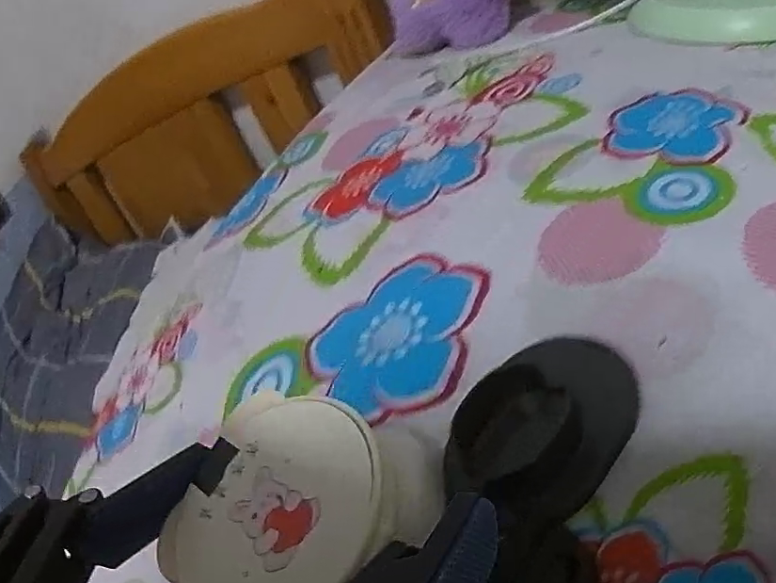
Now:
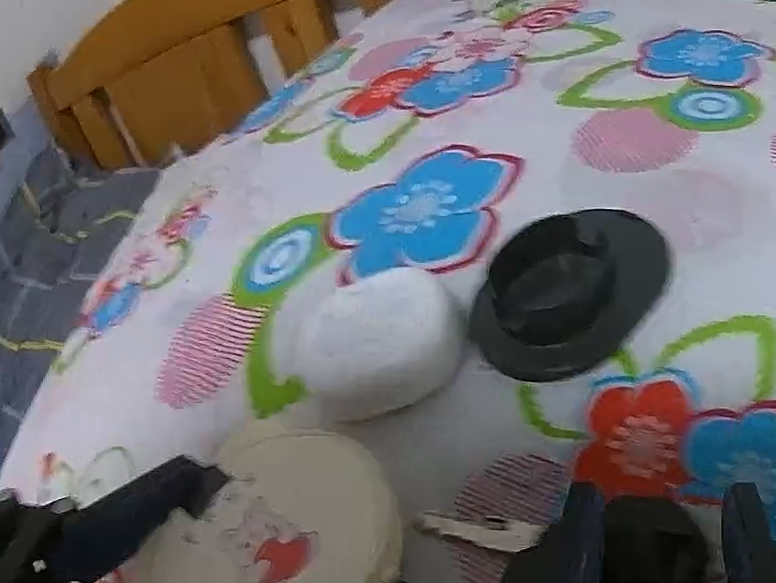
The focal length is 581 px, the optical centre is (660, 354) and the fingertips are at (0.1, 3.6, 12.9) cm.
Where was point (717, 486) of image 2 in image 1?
out of view
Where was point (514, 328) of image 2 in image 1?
[484, 486]
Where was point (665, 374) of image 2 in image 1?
[634, 525]
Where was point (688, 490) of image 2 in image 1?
out of view
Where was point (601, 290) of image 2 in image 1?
[567, 438]
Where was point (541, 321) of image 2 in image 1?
[509, 478]
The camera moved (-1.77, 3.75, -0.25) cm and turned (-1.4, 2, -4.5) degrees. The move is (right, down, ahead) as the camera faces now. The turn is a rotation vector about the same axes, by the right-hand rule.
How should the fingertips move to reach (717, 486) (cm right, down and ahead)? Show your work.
In image 1: out of view, so can't triangulate
Depth ≈ 14.0 cm
Right of the camera = (x - centre x) × depth / focal length = (717 - 660) × 14.0 / 581 = 1.4 cm
Down from the camera = (y - centre y) × depth / focal length = (486 - 354) × 14.0 / 581 = 3.2 cm
Offset = (right, down, depth) - fingertips = (1.4, 3.2, 14.0) - (0.1, 3.6, 12.9) = (1.3, -0.4, 1.1) cm
Between the fingers? maybe
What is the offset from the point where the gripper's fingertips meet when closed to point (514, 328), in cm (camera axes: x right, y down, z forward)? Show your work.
In image 1: (484, 486)
Lens distortion: small
Without the rotation = (484, 486) rotated by (1.4, -2, 4.5) degrees = (453, 458)
Shift in y = 458 - 328 = 130 px
Pixels from centre = 458 - 354 = 104 px
Depth = (focal length × move down - pixels from centre × move ahead) / shift = (581 × 3.75 - 104 × (-0.25)) / 130 = (2178.75 - (-26)) / 130 = 2204.75 / 130 = 17.0 cm
Right of the camera = (x - centre x) × depth / focal length = (514 - 660) × 17.0 / 581 = -4.3 cm
Down from the camera = (y - centre y) × depth / focal length = (328 - 354) × 17.0 / 581 = -0.8 cm
Offset = (right, down, depth) - fingertips = (-4.3, -0.8, 17.0) - (0.1, 3.6, 12.9) = (-4.4, -4.4, 4.1) cm
Between the fingers? no
